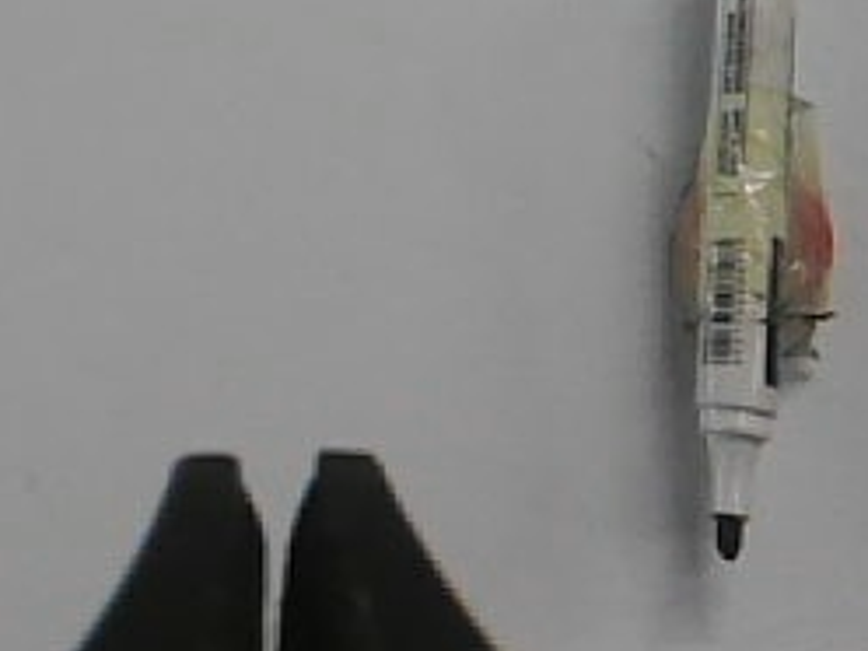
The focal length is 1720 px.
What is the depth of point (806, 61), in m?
0.362
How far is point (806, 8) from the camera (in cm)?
36.6
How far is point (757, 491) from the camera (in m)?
0.330
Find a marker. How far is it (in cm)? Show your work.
Position in the image: (743, 183)
Endpoints: (701, 206), (792, 209)
Span in pixels = sqrt((792 - 701)^2 + (209 - 206)^2) = 91 px
Physical span: about 1.6 cm
Distance from the camera = focal length * physical span / span in pixels = 1720 * 1.6 / 91 = 30.2 cm
